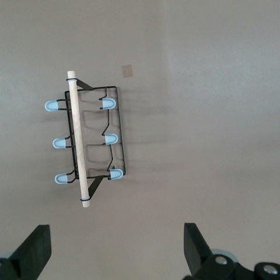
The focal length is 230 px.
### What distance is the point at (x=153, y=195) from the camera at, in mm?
Depth: 597 mm.

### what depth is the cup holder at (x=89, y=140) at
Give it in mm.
Somewhere near 578 mm.

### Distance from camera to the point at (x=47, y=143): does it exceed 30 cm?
Yep.

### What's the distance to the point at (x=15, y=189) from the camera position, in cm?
Around 59.2 cm.

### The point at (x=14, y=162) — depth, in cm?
58.4 cm from the camera.

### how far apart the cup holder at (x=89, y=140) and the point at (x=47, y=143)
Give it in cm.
That's roughly 11.2 cm.

